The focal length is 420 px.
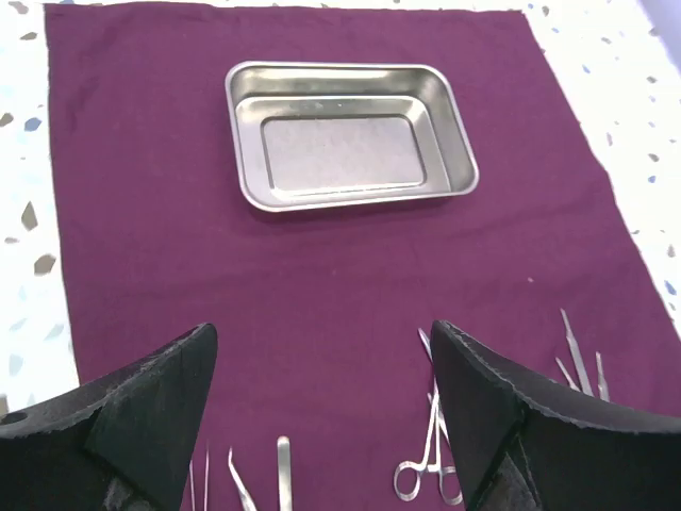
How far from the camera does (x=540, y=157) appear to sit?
19.89 inches

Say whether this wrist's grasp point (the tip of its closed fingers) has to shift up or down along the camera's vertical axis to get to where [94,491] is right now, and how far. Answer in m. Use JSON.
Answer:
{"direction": "down", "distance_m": 0.017}

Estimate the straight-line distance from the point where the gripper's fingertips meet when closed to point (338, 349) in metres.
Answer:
0.232

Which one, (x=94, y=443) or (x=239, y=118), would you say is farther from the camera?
(x=239, y=118)

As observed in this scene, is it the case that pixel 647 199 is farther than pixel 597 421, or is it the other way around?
pixel 647 199

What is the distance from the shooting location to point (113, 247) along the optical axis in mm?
349

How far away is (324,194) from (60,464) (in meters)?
0.364

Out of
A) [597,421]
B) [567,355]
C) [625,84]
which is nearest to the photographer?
[597,421]

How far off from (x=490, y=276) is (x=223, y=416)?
291 mm

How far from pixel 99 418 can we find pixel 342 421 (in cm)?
30.4

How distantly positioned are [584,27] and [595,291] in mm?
414

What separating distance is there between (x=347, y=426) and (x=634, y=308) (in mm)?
362

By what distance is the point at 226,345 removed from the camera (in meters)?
0.350

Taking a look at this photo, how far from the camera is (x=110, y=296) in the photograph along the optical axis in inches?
13.29

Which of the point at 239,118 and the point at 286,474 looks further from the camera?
the point at 239,118

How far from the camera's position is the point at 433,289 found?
16.34 inches

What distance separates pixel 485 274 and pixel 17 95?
1.557ft

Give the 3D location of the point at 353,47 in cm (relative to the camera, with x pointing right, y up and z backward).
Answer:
(0.7, 24.8, -48.3)

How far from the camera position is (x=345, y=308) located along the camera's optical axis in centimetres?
38.6

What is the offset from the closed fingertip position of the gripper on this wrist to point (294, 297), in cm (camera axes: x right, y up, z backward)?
(-4.0, -1.1, -22.9)

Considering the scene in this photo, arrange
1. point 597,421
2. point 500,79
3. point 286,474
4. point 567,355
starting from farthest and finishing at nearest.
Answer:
point 500,79 → point 567,355 → point 286,474 → point 597,421

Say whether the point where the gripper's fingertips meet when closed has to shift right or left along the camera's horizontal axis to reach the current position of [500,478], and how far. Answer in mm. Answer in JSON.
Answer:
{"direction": "right", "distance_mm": 40}

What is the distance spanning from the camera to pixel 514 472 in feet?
0.258

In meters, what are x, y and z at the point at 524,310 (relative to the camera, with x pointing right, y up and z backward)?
(0.185, -0.054, -0.433)

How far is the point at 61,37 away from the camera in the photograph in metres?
0.394

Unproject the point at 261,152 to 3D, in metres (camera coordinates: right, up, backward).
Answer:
(-0.086, 0.105, -0.411)

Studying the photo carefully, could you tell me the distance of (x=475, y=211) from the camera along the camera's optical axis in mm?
456
